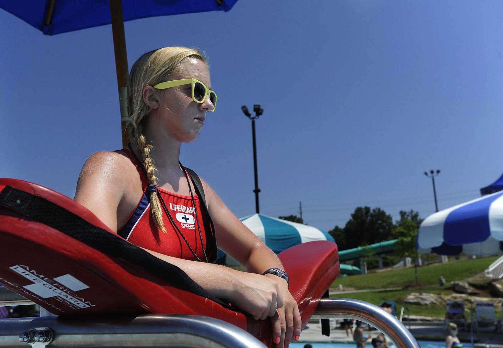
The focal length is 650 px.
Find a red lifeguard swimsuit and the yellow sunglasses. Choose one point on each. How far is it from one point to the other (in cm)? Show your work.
Red lifeguard swimsuit: at (180, 216), depth ≈ 157.9 cm
Yellow sunglasses: at (195, 89), depth ≈ 160.3 cm
Gap across the image ≈ 31.2 cm
Depth gap = 160.3 - 157.9 = 2.4 cm
Distance = √(gap across the image² + depth gap²) = √(31.2² + 2.4²) = 31.3 cm
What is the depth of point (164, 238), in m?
1.547
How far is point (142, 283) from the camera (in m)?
1.368
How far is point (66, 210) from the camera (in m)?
1.338
